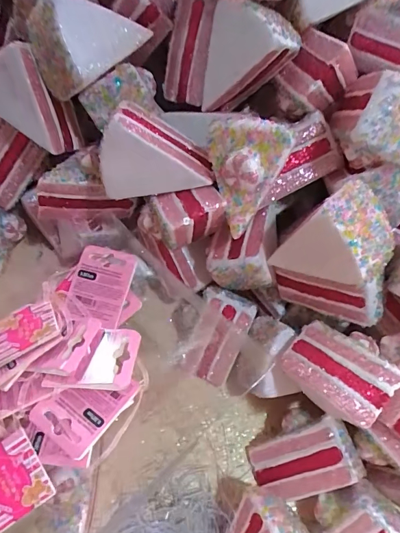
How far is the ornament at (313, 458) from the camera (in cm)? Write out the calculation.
Edges: (256, 482), (353, 443)
True span ≈ 8.7 cm
Apparent span = √((353 - 256)² + (482 - 443)²) = 105 px
Focal length ≈ 390 px
Depth = focal length × true span / apparent span = 390 × 8.7 / 105 = 32.3 cm
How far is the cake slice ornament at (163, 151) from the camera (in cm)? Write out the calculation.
Edges: (99, 163), (210, 163)
True span ≈ 9.1 cm
Apparent span = 210 - 99 = 111 px
Depth = focal length × true span / apparent span = 390 × 9.1 / 111 = 32.0 cm
